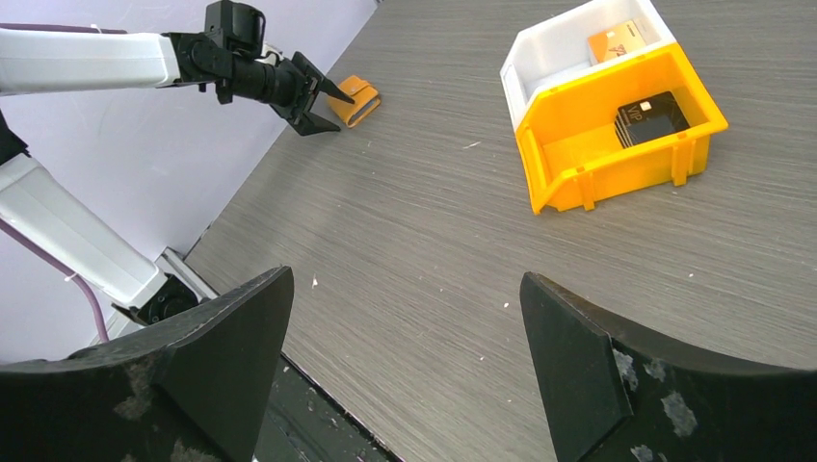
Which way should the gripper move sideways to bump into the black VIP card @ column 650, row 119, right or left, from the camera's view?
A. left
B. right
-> B
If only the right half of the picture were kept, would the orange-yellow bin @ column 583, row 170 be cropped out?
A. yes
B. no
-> B
